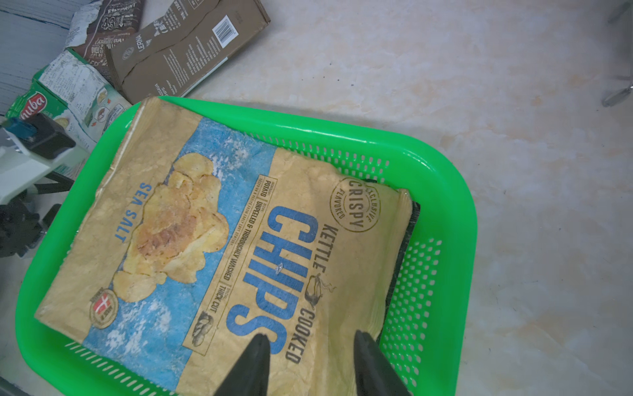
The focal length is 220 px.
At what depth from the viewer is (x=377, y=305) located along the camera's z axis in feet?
0.580

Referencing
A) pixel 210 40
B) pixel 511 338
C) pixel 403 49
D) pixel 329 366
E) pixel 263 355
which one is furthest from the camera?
pixel 210 40

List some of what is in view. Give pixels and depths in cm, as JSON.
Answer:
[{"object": "basket", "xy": [442, 191], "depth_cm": 17.0}]

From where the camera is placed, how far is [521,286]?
0.719 feet

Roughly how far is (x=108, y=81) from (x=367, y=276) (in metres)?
0.525

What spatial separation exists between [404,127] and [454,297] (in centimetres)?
20.5

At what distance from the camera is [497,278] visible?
225 millimetres

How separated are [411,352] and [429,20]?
395 millimetres

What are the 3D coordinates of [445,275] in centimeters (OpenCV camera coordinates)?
(9.4, 4.2, 15.6)

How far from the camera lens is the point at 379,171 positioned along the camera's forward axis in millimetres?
204

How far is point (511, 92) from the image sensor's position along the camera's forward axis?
0.885 feet

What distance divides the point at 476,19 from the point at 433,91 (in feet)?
0.397

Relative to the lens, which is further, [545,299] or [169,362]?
[545,299]

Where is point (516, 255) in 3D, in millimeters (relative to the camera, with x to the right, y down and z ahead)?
(210, 42, 227)

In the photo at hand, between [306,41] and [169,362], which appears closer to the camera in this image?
[169,362]

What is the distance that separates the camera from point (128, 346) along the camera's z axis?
0.587ft

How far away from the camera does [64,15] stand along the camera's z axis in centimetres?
48.8

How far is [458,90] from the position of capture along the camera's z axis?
0.928 feet
